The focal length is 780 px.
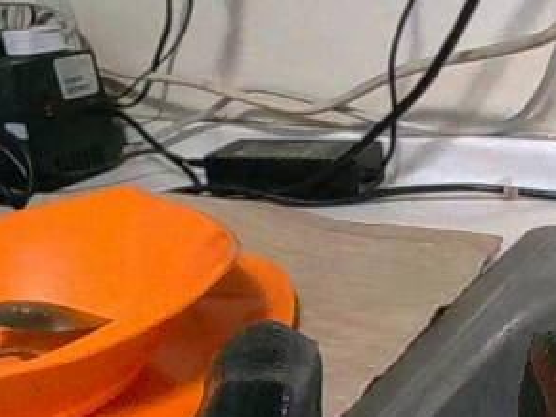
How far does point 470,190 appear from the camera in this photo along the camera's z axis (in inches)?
20.87

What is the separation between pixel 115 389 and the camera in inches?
11.96

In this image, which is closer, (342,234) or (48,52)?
(342,234)

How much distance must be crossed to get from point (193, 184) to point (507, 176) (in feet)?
0.870

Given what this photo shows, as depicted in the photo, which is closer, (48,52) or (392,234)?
(392,234)

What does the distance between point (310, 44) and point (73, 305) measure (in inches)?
11.38

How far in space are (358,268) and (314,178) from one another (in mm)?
138

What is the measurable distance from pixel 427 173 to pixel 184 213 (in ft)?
0.753

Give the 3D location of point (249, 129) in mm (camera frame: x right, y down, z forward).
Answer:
(-24, -65, 655)

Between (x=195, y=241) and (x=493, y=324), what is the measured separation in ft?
0.510

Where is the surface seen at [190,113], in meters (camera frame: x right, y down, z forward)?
(-0.076, -0.081, 0.693)

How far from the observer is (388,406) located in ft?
1.068

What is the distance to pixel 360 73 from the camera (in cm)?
56.7

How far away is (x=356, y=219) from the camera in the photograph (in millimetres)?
547

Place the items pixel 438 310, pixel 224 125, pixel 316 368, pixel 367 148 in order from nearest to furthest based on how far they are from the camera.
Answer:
1. pixel 316 368
2. pixel 438 310
3. pixel 367 148
4. pixel 224 125

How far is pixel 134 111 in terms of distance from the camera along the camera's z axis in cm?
74.0

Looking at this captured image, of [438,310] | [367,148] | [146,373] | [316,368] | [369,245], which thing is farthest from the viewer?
[367,148]

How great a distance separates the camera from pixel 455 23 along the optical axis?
46.3cm

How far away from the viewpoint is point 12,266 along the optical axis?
1.291 ft

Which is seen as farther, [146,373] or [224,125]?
[224,125]

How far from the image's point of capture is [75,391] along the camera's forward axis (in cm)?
28.3

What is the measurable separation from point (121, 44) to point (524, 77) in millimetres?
405

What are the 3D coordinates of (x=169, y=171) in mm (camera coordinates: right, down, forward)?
(-96, -32, 699)
